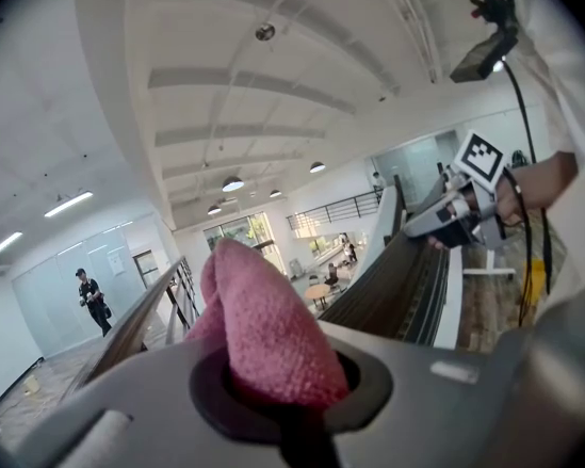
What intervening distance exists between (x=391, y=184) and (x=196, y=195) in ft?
26.134

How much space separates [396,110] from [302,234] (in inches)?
262.60

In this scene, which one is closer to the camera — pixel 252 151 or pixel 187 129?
pixel 187 129

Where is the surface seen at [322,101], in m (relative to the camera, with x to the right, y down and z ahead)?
(0.782, -3.289, 3.354)

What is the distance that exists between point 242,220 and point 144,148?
6.804 meters

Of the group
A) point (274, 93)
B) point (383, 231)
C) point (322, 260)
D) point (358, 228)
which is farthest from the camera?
point (322, 260)

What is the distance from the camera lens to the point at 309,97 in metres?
3.087

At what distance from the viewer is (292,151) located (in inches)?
242.79

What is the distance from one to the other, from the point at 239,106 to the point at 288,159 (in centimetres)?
346.3

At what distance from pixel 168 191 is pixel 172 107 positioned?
3.535 metres

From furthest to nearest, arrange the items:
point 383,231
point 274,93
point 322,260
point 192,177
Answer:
point 322,260 → point 192,177 → point 383,231 → point 274,93

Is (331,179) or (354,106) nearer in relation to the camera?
(354,106)

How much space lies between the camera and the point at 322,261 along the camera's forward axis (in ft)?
30.228

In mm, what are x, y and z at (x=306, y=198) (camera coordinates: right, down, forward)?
(678, -1712, 7702)

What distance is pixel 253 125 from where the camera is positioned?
3.713 meters

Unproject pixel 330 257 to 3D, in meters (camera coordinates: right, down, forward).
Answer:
(2.242, 1.353, 9.171)

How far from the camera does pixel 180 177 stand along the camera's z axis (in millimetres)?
4207

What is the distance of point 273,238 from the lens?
27.579 feet

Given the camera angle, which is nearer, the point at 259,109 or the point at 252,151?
the point at 259,109

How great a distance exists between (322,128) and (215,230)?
614.8cm

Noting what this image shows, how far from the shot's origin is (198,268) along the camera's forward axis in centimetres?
615.4

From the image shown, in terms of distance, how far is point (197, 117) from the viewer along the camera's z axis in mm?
2591

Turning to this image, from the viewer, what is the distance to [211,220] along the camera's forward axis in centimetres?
653.2
